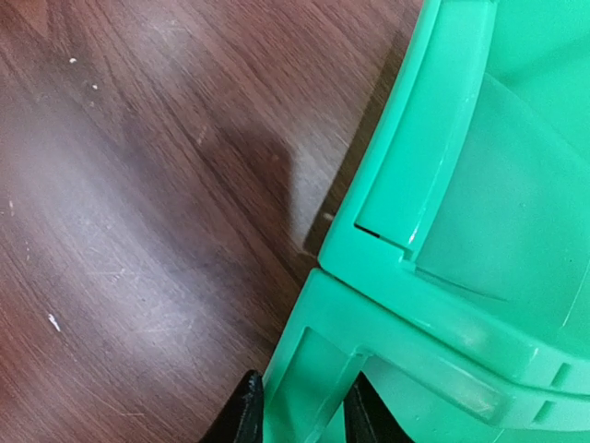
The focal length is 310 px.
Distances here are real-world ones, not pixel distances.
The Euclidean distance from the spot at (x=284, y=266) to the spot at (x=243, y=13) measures 0.106 metres.
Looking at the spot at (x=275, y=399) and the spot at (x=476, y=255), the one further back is the spot at (x=476, y=255).
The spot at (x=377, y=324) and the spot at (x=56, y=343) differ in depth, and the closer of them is the spot at (x=377, y=324).
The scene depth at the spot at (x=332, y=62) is 0.115 metres.
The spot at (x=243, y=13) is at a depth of 0.110 metres.
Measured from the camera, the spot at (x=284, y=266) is 0.121 metres away.
